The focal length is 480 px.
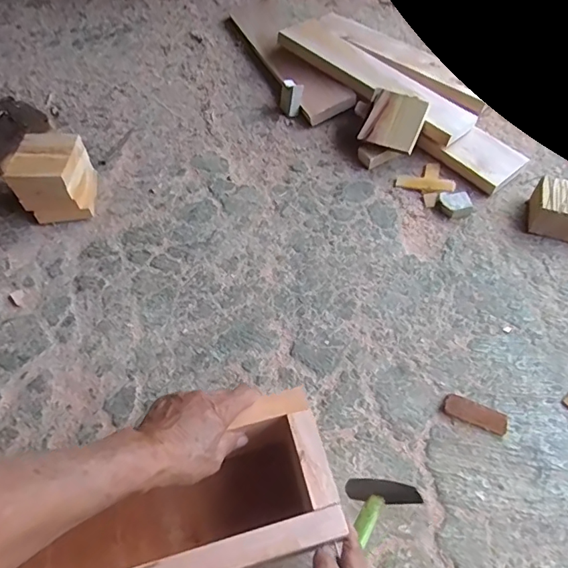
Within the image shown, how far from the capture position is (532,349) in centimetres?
75.5

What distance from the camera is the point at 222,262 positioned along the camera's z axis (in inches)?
33.36

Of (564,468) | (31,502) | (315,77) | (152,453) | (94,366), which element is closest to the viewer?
(31,502)

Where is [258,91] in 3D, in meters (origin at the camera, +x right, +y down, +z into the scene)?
(-0.059, -0.454, 1.133)

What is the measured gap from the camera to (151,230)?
88.7 cm

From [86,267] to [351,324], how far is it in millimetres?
467

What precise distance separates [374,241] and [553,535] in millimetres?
511

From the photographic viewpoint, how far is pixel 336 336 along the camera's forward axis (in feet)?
2.522

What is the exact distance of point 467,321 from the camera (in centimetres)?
78.5

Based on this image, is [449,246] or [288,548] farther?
[449,246]

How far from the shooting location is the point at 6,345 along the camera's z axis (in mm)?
749

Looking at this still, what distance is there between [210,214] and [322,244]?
0.221 metres

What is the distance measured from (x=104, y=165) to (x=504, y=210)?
2.623 feet

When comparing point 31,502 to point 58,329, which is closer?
point 31,502

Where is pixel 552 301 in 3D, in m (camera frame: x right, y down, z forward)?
(0.451, 0.030, 0.806)

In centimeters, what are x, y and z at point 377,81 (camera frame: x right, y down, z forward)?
(20.1, -43.7, 103.6)

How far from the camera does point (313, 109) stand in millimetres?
1056

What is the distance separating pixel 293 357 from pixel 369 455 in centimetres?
18.2

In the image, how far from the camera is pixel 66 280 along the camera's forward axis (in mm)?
818

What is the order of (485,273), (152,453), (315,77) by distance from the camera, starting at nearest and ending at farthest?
(152,453), (485,273), (315,77)

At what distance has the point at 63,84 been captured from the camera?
1.127 metres

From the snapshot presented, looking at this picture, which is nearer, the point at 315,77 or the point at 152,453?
the point at 152,453

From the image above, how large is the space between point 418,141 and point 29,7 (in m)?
1.142
